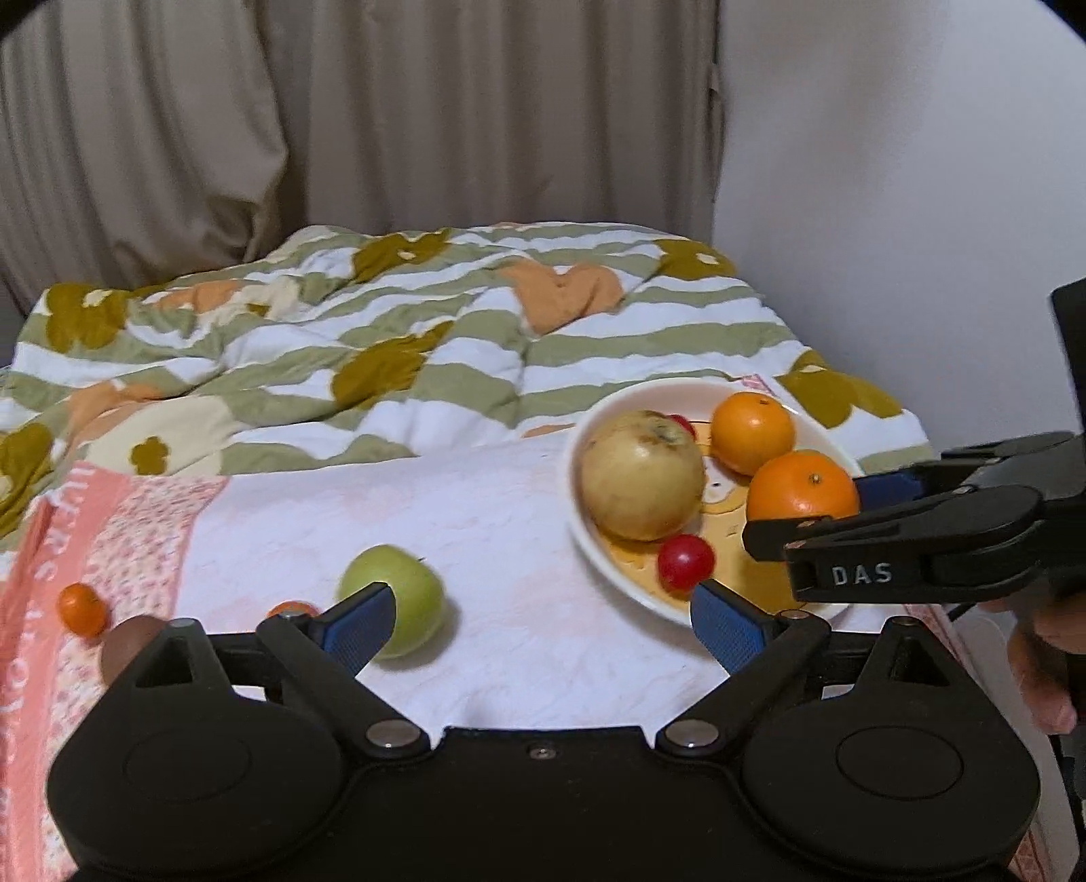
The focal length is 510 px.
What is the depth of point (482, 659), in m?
0.244
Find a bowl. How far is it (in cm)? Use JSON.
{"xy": [699, 399], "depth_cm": 35.0}
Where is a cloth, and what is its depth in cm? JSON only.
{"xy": [345, 347], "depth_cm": 74.7}
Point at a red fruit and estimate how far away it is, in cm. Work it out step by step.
Pixel: (684, 558)
Opposite edges: (686, 534), (686, 591)
Size in the image = 591 - 534 = 57 px
True size ≈ 3.0 cm
Distance from the camera = focal length · true size / size in the image = 510 · 3.0 / 57 = 26.8 cm
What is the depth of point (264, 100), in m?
0.780
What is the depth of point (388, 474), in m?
0.341
